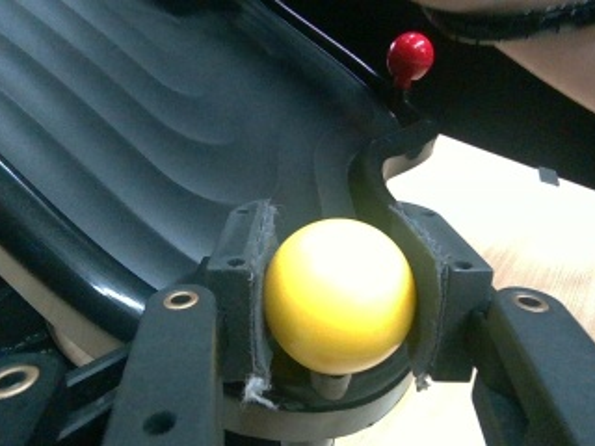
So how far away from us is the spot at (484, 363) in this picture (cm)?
approx. 7.3 cm
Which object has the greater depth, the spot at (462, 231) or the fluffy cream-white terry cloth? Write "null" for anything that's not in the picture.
null
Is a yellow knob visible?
yes
